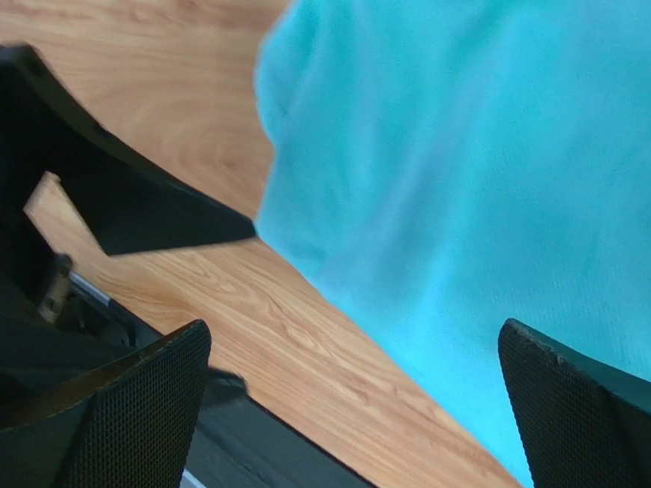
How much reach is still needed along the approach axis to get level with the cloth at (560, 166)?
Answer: Depth-wise, along the approach, the cloth at (560, 166) lies in front of the fingers by 83 mm.
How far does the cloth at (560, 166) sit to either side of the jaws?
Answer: In the left-right direction, the cloth at (560, 166) is displaced from the claw by 87 mm to the right.
